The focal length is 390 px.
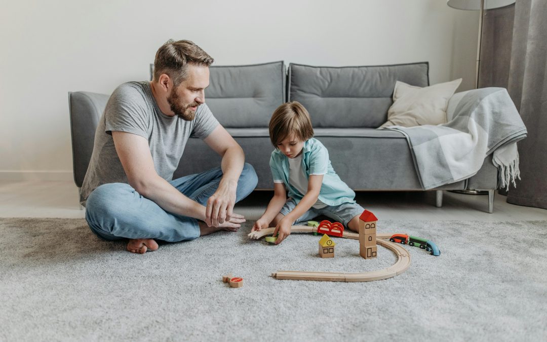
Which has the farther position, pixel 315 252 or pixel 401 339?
pixel 315 252

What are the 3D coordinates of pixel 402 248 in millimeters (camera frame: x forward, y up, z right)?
(1296, -254, 425)

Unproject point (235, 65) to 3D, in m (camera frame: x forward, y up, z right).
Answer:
(2.84, 0.76, -0.28)

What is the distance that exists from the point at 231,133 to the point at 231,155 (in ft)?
1.56

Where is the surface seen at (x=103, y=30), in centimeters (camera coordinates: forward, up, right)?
(289, 103, -125)

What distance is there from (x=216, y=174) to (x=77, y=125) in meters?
0.89

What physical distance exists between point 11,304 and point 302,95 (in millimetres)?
2006

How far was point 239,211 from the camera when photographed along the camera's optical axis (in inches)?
78.8

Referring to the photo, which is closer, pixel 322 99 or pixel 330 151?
pixel 330 151

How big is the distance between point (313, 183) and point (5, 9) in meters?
2.82

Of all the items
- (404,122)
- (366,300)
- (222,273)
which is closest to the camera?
(366,300)

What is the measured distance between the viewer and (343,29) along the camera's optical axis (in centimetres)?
283

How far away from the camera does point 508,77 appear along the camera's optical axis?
2.40 meters

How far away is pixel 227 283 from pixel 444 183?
126 centimetres

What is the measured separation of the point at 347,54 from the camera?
2859 millimetres

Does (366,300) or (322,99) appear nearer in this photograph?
(366,300)

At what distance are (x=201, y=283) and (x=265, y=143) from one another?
99 centimetres

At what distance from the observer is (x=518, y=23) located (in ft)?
6.99

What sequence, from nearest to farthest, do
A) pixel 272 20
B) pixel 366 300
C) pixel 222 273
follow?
pixel 366 300 → pixel 222 273 → pixel 272 20

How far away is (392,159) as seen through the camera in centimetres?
192

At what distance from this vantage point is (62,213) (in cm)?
196

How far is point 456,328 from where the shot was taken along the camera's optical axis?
2.74 ft

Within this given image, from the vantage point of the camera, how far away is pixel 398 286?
105 cm
